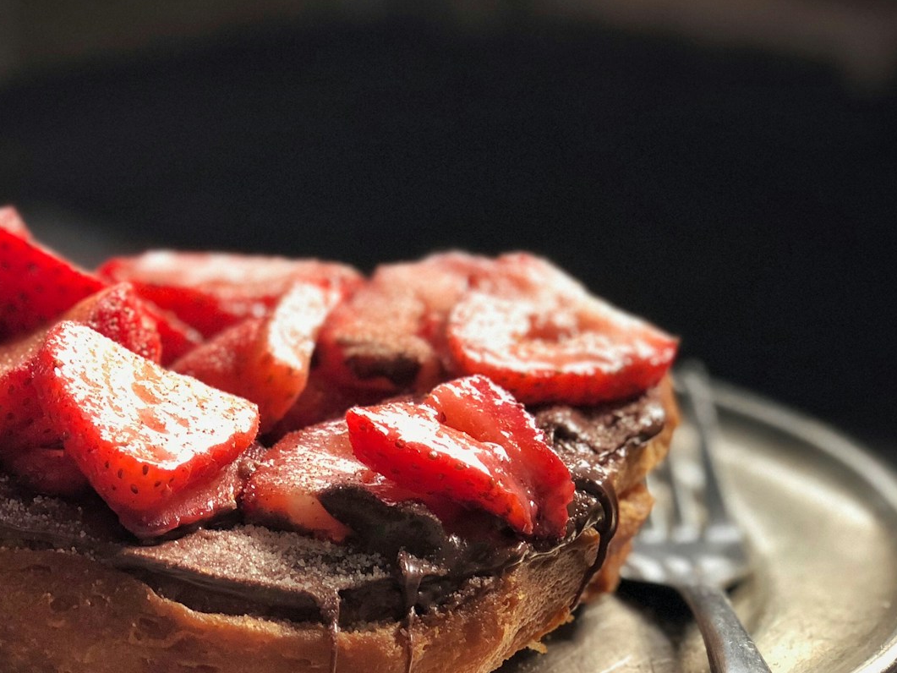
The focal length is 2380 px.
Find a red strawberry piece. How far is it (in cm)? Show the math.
Location: (221, 282)
Edges: (97, 273), (360, 280)
Span in pixels = √((360 - 97)² + (280 - 273)²) = 263 px
True span ≈ 5.0 cm
Distance from the camera = focal length × true span / span in pixels = 2380 × 5.0 / 263 = 45.2 cm
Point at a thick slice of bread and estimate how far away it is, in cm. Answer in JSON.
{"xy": [183, 643], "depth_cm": 37.7}
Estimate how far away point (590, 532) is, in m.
0.410
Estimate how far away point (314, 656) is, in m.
0.377
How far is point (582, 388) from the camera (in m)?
0.425
